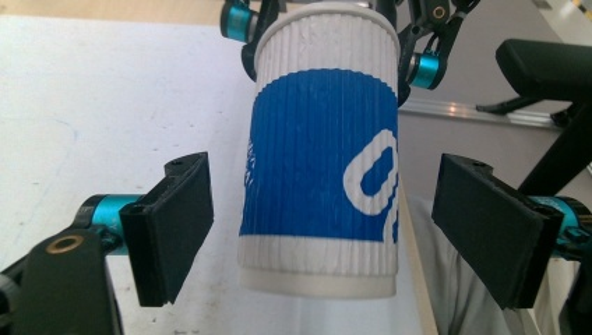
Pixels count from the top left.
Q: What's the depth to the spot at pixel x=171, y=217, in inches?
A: ~3.0 inches
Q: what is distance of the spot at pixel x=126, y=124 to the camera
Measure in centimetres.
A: ~30.3 centimetres
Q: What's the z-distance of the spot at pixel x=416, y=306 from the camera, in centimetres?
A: ~21.5 centimetres
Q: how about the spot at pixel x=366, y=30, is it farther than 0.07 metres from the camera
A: yes
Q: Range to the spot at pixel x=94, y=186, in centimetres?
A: ~26.0 centimetres
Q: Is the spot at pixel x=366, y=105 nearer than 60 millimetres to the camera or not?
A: no
